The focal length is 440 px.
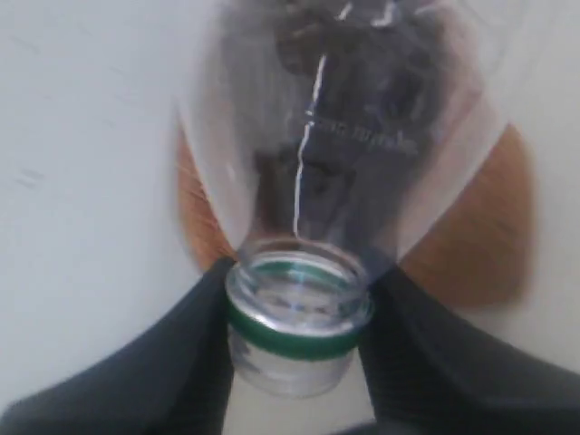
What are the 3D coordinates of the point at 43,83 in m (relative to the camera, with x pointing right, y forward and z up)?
(-0.182, 0.336, 0.085)

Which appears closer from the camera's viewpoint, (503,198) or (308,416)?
(503,198)

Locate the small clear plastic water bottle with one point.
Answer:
(344,136)

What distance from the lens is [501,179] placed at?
37.8 centimetres

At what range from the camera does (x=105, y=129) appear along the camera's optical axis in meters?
0.378

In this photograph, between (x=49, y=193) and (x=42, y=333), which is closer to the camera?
(x=49, y=193)

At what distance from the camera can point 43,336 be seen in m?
0.422

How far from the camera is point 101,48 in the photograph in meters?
0.350

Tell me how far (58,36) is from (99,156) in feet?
0.325

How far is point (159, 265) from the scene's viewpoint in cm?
46.4

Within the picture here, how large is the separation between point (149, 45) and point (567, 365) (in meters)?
0.431

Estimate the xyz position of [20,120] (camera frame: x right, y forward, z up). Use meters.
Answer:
(-0.200, 0.337, 0.057)

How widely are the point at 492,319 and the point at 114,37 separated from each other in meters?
0.405

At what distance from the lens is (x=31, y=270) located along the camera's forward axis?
39.0 cm

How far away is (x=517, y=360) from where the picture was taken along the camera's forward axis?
72 millimetres

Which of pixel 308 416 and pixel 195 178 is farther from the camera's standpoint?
pixel 308 416

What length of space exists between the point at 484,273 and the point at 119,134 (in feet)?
1.110

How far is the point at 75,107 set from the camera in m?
0.357
